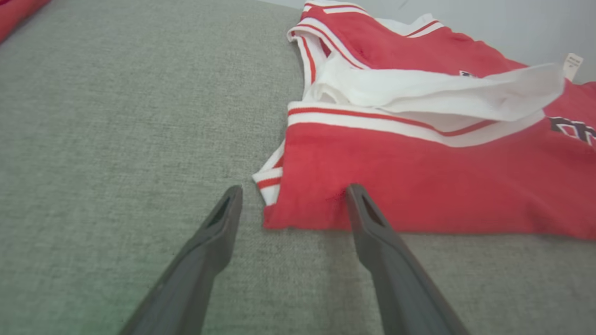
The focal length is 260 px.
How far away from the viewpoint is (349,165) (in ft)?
0.404

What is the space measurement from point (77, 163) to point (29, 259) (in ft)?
0.138

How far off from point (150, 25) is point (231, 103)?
0.109 m

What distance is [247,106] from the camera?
150 millimetres

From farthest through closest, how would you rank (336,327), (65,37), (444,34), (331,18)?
(444,34) → (331,18) → (65,37) → (336,327)

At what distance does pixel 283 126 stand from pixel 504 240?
13.4 centimetres

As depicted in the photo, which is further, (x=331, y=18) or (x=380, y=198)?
(x=331, y=18)

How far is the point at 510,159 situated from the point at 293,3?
1.441ft

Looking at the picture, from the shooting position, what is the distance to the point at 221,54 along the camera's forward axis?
18.1 centimetres

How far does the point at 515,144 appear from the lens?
0.155m

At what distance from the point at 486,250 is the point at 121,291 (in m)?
0.163

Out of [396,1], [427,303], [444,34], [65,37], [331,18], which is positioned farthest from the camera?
[396,1]

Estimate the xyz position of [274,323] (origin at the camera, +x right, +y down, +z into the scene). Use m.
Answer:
(-0.008, 0.056, 0.088)

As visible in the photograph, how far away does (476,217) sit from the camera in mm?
126

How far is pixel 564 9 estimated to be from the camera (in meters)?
0.503

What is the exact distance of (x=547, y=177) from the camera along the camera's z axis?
0.498 feet

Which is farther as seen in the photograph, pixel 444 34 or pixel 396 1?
pixel 396 1

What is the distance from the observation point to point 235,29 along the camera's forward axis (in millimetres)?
215

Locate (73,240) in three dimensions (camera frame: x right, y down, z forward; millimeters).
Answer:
(-83, 27, 88)

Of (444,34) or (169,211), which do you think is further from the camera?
(444,34)

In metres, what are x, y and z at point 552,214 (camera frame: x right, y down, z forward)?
(0.135, 0.025, 0.133)

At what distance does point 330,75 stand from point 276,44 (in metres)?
0.078

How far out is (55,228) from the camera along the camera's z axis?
89mm
